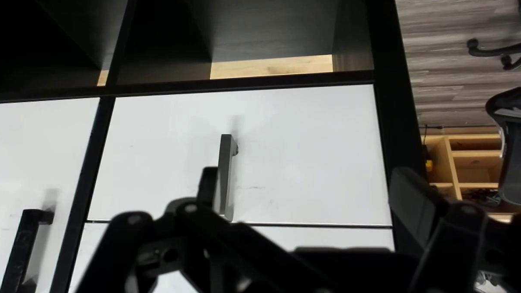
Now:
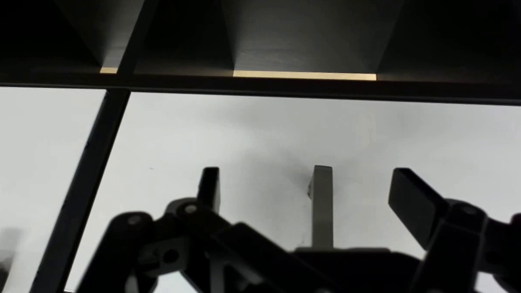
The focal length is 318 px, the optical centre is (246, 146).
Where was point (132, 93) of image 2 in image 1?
[117, 98]
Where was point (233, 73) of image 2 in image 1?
[211, 65]
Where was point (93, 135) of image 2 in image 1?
[95, 128]
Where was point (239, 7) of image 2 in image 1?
[205, 12]
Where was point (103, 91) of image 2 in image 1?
[98, 98]
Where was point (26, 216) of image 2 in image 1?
[59, 181]
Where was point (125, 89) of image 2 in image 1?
[112, 96]
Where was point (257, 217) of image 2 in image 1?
[196, 168]
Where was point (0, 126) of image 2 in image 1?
[34, 127]
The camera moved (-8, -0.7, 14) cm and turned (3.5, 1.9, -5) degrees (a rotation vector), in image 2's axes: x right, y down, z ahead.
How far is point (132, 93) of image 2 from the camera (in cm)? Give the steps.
Same point in image 1: (117, 98)
Lens distortion: small
Without the rotation = (117, 98) rotated by (-3.5, -1.9, 5) degrees = (110, 106)
Shift in x = 110 - 132 = -22 px
Pixels from centre = 110 - 246 = -136 px
Depth = (focal length * move right - pixels from centre * move ahead) / shift = (318 * (-8) - (-136) * 14) / (-22) = (-2544 - (-1904)) / (-22) = -640 / (-22) = 29.1 cm
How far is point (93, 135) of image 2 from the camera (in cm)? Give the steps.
Same point in image 1: (95, 128)
Lens distortion: small
Without the rotation = (95, 128) rotated by (-3.5, -1.9, 5) degrees = (84, 134)
Shift in x = 84 - 93 = -9 px, too small to triangulate
Estimated depth ~ 26.4 cm
